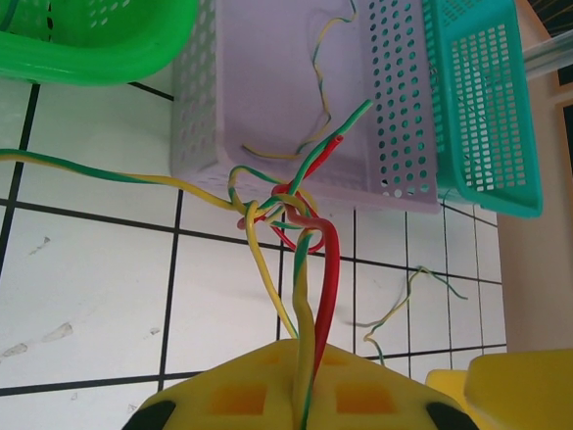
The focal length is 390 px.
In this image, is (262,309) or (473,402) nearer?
(473,402)

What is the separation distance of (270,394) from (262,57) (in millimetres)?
341

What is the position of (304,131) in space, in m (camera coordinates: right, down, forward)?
(0.017, -0.082, 0.380)

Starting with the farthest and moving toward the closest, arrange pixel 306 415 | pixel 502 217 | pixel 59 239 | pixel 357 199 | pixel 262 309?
pixel 502 217 > pixel 262 309 > pixel 357 199 > pixel 59 239 > pixel 306 415

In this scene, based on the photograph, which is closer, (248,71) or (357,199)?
(357,199)

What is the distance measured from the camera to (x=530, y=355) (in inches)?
4.25

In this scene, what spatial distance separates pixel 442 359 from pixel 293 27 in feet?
1.430

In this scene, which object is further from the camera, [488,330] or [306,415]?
[488,330]

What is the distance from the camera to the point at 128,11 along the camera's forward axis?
21.5 centimetres

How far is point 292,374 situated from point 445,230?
0.525 meters

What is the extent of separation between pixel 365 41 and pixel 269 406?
0.474m

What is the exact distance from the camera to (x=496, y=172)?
0.557 m

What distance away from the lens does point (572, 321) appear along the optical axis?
2.020 feet

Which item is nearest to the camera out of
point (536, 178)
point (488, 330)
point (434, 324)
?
point (434, 324)

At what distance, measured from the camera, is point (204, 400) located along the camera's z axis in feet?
0.215

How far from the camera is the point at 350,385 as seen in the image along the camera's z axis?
7.1 centimetres

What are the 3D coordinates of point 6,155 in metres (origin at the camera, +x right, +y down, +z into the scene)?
(-0.159, -0.034, 0.221)

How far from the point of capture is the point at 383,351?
417 millimetres

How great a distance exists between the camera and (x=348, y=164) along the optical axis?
417 millimetres

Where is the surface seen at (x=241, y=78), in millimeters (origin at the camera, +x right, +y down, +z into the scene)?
(-39, -118, 338)

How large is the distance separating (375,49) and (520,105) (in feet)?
0.832

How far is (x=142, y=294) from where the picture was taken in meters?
0.259

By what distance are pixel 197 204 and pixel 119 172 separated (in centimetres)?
6.0
